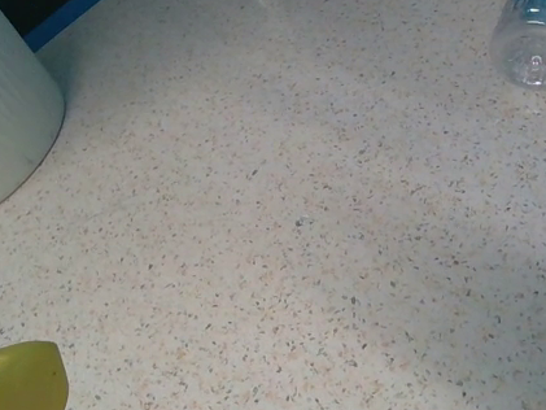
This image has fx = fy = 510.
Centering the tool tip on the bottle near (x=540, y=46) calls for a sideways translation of 16.2 cm to the right.
